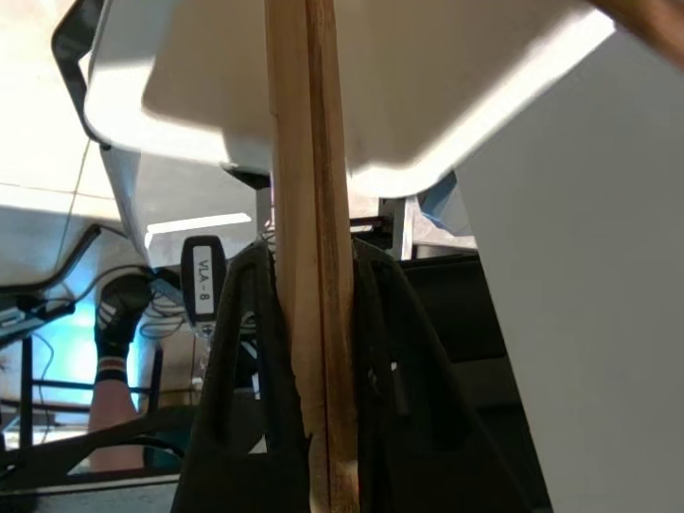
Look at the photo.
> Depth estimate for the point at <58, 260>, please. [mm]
1238 millimetres
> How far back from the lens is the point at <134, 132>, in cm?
11.1 centimetres
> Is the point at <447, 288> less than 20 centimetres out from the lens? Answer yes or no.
No
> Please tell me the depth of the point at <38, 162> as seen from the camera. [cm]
96.0 centimetres
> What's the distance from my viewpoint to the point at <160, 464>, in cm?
32.7 centimetres
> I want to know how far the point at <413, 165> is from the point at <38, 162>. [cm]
98.0 centimetres
